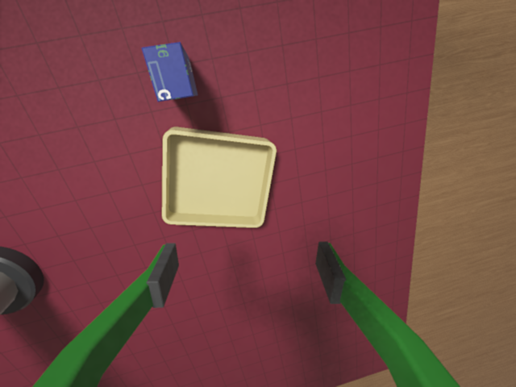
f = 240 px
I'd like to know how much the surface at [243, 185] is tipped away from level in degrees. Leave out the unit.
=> 0
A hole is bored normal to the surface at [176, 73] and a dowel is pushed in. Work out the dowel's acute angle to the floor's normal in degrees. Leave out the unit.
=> 0
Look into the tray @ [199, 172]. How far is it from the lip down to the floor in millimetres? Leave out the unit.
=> 22
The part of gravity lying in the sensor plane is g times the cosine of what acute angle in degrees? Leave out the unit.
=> 65
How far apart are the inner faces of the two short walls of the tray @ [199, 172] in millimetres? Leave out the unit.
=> 114
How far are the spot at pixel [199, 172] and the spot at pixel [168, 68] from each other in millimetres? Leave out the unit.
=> 130
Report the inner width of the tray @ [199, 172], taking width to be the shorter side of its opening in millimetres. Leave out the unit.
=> 101
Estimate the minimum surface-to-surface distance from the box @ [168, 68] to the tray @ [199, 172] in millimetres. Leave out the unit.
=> 29
